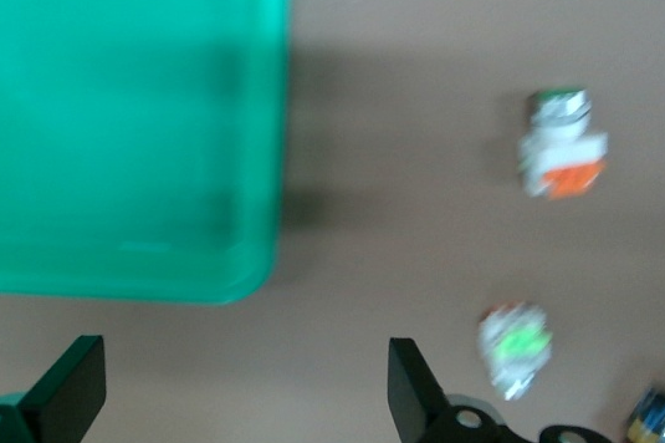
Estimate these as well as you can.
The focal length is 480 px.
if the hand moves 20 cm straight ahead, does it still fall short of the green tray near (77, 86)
no
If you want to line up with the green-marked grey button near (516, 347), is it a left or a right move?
Confirmed: right.
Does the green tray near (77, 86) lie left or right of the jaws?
Going by the photo, left.
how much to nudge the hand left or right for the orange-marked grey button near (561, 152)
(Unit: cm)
18.5 cm right.
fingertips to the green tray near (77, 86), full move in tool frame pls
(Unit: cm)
The gripper should go 11.8 cm left, 10.0 cm up and 15.1 cm forward.
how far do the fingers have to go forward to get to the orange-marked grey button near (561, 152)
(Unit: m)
0.137 m ahead.
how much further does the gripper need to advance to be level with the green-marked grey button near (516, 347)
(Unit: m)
Roughly 0.180 m ahead of the tips.
